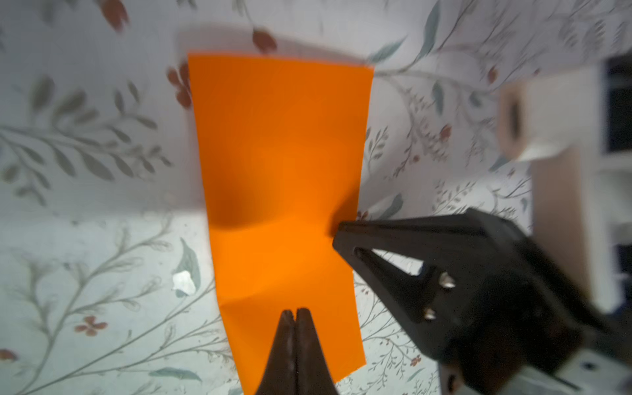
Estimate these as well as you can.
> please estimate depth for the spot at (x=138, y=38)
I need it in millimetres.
87
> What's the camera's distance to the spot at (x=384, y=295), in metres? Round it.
0.13
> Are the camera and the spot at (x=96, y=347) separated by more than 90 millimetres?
yes
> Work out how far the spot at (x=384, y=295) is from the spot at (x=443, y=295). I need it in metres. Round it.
0.03
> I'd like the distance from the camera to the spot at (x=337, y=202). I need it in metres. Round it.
0.15
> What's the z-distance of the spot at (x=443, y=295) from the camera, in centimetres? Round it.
11
